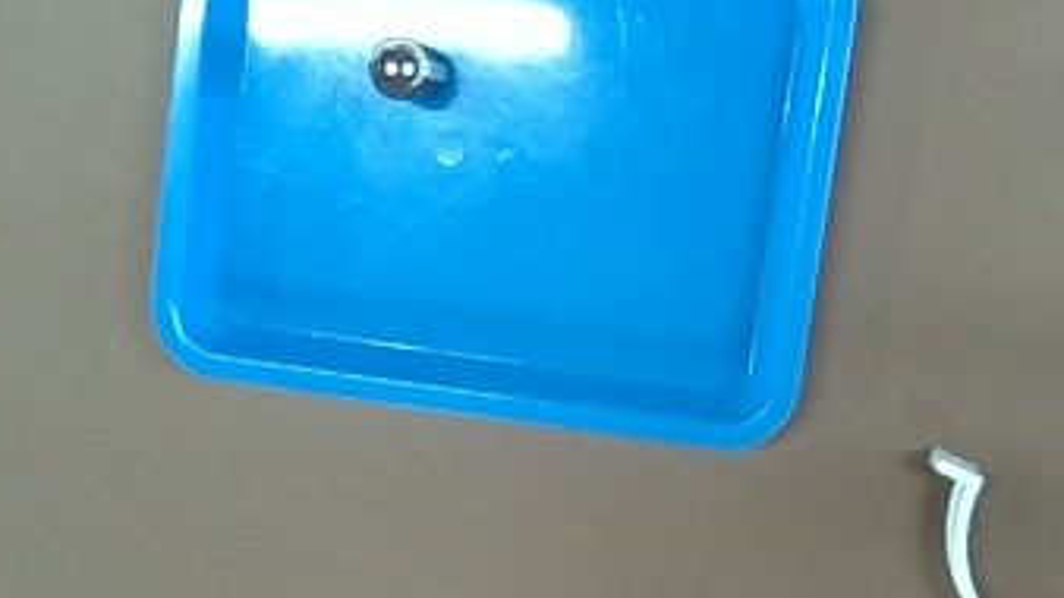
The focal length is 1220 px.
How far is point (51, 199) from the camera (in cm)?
64.2
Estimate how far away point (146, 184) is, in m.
0.641
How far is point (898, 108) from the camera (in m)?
0.635
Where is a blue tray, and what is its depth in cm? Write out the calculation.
Location: (571, 240)
Opposite edges: (174, 107), (826, 197)
Apparent size = sqrt((826 - 174)**2 + (197 - 107)**2) = 658 px
Actual size ~ 33.0 cm
Depth = focal length * actual size / apparent size = 1220 * 33.0 / 658 = 61.2 cm
